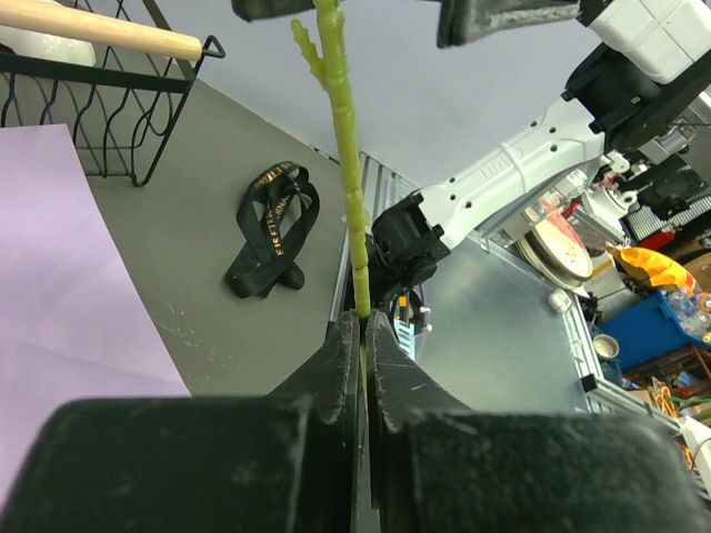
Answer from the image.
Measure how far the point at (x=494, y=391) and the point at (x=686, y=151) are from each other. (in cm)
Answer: 65.8 cm
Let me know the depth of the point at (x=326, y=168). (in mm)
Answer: 719 mm
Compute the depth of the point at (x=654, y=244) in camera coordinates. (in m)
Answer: 4.183 m
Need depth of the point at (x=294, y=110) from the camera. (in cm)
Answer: 75.0 cm
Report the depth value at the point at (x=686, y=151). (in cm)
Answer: 86.2 cm
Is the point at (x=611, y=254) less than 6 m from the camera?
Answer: Yes
